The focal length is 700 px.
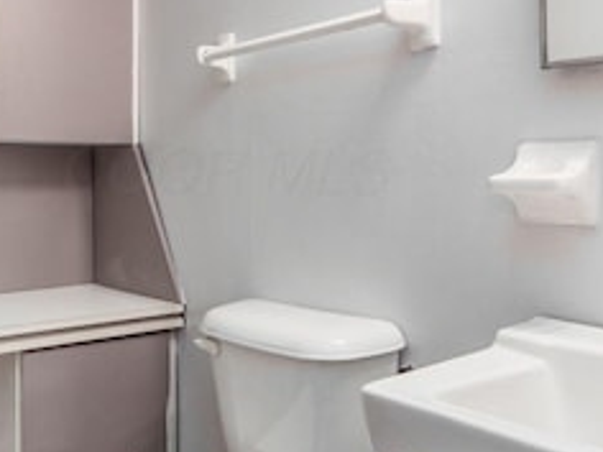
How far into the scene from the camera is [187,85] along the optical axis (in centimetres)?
189

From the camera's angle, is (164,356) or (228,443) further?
(164,356)

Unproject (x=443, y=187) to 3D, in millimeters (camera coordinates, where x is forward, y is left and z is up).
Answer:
(1319, -251, 76)

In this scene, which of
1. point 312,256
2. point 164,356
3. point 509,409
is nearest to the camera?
point 509,409

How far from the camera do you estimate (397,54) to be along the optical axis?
4.49ft

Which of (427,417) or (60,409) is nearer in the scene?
(427,417)

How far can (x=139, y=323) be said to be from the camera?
73.2 inches

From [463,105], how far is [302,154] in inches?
16.2

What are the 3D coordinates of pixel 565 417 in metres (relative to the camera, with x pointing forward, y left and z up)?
(1.08, -0.37, -0.27)

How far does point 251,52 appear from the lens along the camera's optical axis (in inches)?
63.6

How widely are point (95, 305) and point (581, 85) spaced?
1.37 metres

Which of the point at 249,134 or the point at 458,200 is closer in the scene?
the point at 458,200

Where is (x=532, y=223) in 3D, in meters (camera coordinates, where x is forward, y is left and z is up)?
(1.20, -0.37, 0.01)

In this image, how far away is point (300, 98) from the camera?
5.13ft

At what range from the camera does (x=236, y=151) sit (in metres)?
1.74

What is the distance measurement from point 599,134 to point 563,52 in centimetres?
14

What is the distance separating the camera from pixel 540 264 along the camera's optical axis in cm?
120

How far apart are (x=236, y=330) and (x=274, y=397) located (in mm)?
149

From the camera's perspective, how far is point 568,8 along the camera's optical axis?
1.12 meters

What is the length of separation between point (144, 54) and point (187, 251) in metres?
0.62

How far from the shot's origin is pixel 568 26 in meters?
1.12

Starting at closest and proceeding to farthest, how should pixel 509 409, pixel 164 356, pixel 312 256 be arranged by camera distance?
1. pixel 509 409
2. pixel 312 256
3. pixel 164 356

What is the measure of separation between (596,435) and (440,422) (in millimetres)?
342
